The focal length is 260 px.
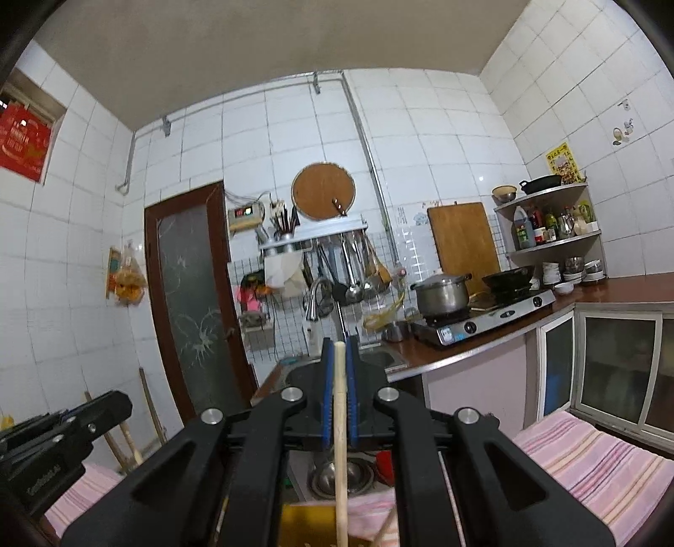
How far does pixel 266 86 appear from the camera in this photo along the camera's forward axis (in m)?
1.502

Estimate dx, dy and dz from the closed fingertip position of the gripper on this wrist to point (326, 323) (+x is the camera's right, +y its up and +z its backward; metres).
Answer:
(-0.064, -0.216, -1.237)

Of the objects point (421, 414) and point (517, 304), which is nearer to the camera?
point (421, 414)

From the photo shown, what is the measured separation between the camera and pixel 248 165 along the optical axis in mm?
1463

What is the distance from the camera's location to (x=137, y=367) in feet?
4.313

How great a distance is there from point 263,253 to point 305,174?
0.528 m

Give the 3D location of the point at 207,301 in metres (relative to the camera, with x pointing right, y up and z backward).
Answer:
(-0.782, -0.153, -1.413)

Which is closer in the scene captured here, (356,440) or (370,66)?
(356,440)

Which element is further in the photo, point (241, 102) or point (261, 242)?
point (241, 102)

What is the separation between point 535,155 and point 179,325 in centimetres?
282.7

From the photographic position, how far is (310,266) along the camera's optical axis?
1.379 m

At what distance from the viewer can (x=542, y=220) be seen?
1.293 meters

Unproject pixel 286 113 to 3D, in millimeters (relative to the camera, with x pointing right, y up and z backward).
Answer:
(-352, 1114, -1503)

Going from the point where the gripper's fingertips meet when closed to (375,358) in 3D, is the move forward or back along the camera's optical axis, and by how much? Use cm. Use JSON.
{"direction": "forward", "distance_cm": 93.5}

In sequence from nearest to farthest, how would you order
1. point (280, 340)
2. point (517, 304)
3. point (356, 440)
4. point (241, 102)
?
point (356, 440) → point (517, 304) → point (280, 340) → point (241, 102)

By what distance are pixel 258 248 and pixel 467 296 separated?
3.569 ft

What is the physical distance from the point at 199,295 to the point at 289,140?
3.688ft

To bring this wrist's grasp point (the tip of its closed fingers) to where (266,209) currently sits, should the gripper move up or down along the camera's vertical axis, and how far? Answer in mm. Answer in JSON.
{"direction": "up", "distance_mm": 419}

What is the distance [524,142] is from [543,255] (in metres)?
0.945

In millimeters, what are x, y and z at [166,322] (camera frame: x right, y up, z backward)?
(-1102, -300, -1388)

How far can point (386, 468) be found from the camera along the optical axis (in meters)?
0.878

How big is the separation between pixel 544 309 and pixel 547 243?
0.518m

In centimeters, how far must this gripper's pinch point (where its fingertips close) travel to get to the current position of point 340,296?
114.3

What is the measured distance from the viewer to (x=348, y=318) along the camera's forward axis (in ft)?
4.435

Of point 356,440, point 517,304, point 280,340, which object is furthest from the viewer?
point 280,340

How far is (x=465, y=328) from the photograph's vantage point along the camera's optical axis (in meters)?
0.927

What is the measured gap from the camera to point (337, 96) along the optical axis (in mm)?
1530
